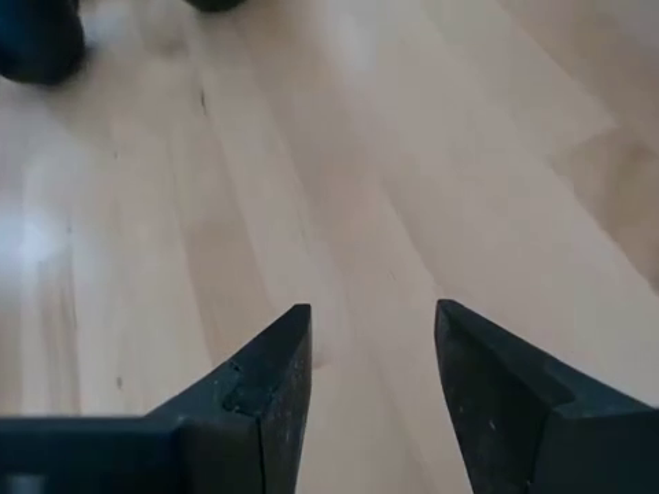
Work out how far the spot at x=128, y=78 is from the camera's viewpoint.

16.7 inches

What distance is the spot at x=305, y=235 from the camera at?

11.4 inches

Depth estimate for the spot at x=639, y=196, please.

9.3 inches

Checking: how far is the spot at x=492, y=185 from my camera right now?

10.5 inches

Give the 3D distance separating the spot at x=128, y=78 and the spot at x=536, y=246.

15.4 inches

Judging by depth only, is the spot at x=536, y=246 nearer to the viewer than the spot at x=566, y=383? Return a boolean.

false

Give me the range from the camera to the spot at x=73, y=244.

13.8 inches

